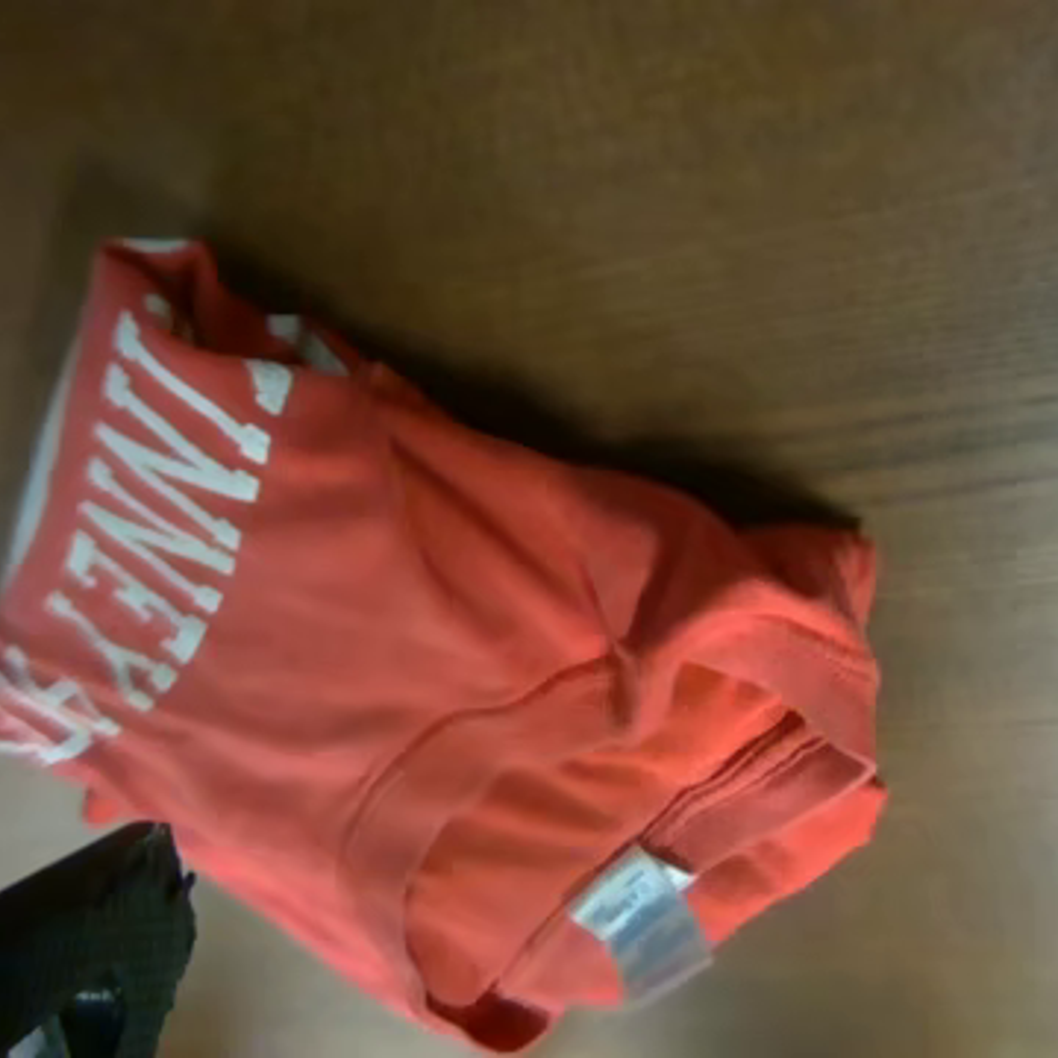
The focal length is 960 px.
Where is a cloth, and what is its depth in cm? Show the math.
Location: (389, 648)
Endpoints: (22, 505), (831, 864)
Span in pixels = √((831 - 22)² + (864 - 505)²) = 885 px
True span ≈ 23.8 cm
Depth = focal length · true span / span in pixels = 960 · 23.8 / 885 = 25.8 cm
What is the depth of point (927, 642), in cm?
25.1
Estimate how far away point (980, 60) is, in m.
0.184
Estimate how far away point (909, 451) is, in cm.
22.6
